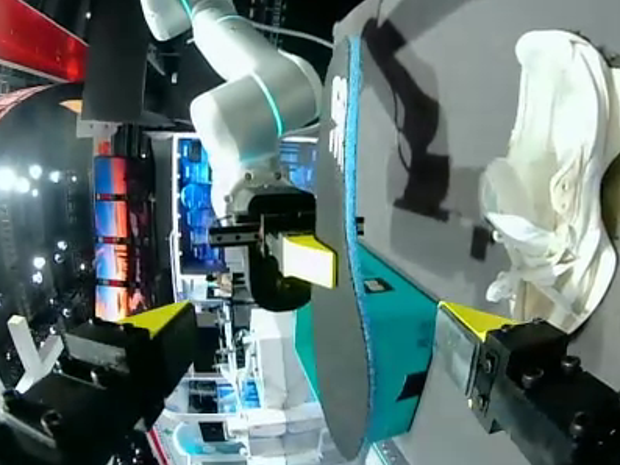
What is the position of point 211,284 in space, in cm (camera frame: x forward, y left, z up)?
(628.4, 193.2, -105.8)

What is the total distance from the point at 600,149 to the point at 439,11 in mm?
393

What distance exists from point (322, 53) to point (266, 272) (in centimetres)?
223.9

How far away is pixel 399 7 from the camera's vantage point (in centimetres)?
52.7

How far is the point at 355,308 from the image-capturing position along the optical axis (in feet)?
0.53

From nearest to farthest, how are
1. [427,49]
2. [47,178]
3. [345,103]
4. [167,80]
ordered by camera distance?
[345,103], [427,49], [167,80], [47,178]

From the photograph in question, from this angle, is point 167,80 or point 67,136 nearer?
point 167,80

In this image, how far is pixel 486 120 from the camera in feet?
1.20

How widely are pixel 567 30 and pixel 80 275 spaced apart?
744.1 centimetres

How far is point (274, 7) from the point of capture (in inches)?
79.60

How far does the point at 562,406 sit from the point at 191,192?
6510 mm

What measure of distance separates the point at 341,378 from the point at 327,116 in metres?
0.16

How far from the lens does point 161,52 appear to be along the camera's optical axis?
2.08 meters

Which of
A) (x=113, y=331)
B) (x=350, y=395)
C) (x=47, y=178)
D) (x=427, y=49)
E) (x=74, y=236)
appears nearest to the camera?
(x=113, y=331)

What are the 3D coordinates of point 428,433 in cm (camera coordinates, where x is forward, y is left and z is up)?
(48.9, -20.2, -37.0)

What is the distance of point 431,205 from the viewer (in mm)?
501

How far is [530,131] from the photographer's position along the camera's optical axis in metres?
0.22

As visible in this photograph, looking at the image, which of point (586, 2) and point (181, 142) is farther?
point (181, 142)

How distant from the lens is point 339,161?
0.536ft

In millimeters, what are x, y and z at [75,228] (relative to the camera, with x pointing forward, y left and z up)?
(5400, 4669, -90)

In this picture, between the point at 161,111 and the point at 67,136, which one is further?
the point at 67,136

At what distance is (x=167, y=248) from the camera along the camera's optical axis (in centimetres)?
614.2

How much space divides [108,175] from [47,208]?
1424 mm
